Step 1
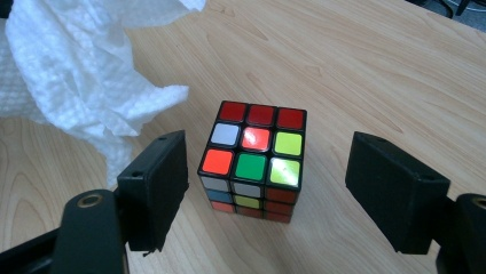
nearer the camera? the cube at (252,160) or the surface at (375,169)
surface at (375,169)

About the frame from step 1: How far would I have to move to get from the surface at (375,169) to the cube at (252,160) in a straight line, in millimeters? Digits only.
65

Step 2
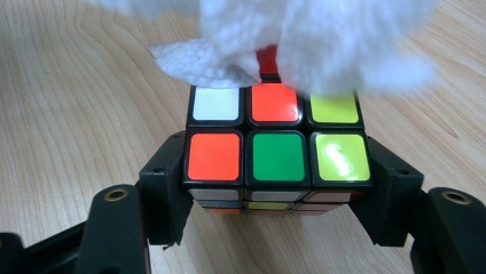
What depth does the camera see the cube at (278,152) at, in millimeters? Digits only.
66

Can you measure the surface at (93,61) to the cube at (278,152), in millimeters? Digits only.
176

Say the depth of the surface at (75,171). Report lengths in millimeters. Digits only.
141

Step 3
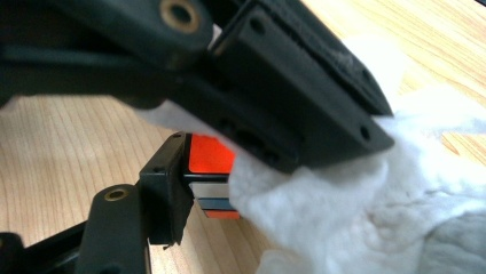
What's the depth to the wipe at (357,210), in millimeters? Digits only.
54

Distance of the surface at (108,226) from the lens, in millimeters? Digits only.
54

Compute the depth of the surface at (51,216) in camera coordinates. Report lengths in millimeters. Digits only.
135

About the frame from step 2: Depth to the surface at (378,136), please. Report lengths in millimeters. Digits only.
162

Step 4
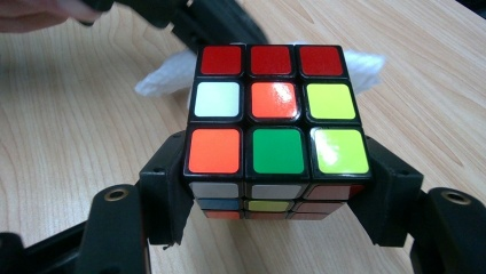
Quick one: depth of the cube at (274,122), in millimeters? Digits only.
69

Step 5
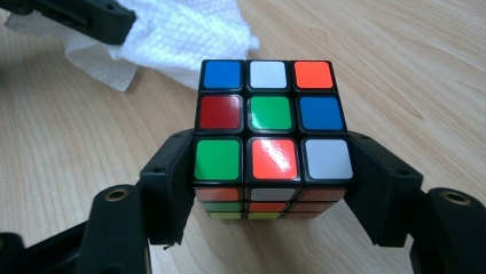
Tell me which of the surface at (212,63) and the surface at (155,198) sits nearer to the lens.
surface at (155,198)

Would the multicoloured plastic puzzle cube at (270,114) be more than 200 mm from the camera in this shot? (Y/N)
N

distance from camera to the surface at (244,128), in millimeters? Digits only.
81

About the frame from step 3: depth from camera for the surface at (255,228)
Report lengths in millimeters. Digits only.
138

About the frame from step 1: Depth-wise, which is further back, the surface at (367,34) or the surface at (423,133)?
surface at (367,34)

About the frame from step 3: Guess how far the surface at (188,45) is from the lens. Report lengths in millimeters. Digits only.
31

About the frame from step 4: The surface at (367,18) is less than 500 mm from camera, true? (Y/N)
Y

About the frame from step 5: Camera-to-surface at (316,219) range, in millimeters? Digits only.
135

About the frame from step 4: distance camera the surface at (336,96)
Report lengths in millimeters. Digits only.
73

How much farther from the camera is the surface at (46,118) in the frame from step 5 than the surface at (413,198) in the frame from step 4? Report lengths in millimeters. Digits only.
115

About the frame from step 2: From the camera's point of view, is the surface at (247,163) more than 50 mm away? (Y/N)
Y

